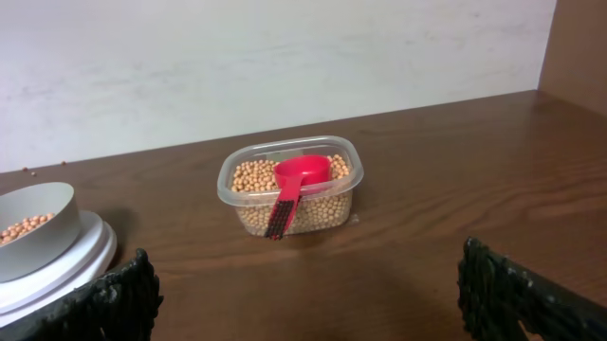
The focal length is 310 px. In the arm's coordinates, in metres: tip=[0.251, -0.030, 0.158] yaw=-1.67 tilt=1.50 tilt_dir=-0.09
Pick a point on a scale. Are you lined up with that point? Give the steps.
Scale: at (30, 292)
Spot straight below the gripper: below the picture
Offset right in the picture ≈ -0.269 m
Offset up in the picture ≈ 0.123 m
Picture right, in the arm's axes = (cos(yaw), sin(yaw)) = (cos(-1.67), sin(-1.67)) = (-0.099, -0.995)
Picture up, in the arm's axes = (-sin(yaw), cos(yaw)) = (0.995, -0.099)
Move = offset right × picture right + offset up × picture up = -0.269 × (-0.099, -0.995) + 0.123 × (0.995, -0.099) = (0.149, 0.255) m
Goal = tip + move = (0.251, -0.030) + (0.149, 0.255) = (0.400, 0.225) m
Length of the move = √(0.149² + 0.255²) = 0.295 m
Lined up (within 0.02 m)? 0.295 ≥ 0.02, so no
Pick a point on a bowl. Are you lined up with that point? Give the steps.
Bowl: at (28, 252)
Spot straight below the gripper: below the picture
Offset right in the picture ≈ -0.266 m
Offset up in the picture ≈ 0.140 m
Picture right, in the arm's axes = (cos(yaw), sin(yaw)) = (cos(-1.67), sin(-1.67)) = (-0.099, -0.995)
Picture up, in the arm's axes = (-sin(yaw), cos(yaw)) = (0.995, -0.099)
Move = offset right × picture right + offset up × picture up = -0.266 × (-0.099, -0.995) + 0.140 × (0.995, -0.099) = (0.166, 0.251) m
Goal = tip + move = (0.251, -0.030) + (0.166, 0.251) = (0.417, 0.221) m
Length of the move = √(0.166² + 0.251²) = 0.301 m
Lined up (within 0.02 m)? 0.301 ≥ 0.02, so no
